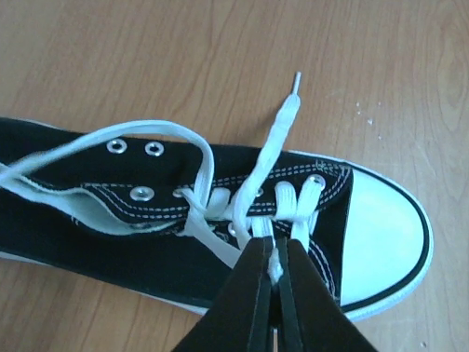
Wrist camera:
Query: To tow the shoe at x=153, y=217 closer to the centre of the photo, which side of it should the rope be tied to, left or right?
Result: Right.
Query: If a crop mistakenly cut the metal eyelet at x=115, y=146 out of the photo, which half was kept, left or right?
Result: Right.
Query: The metal eyelet at x=115, y=146 would linger in the frame longest under a pan in which direction, left or right?
Result: Left.
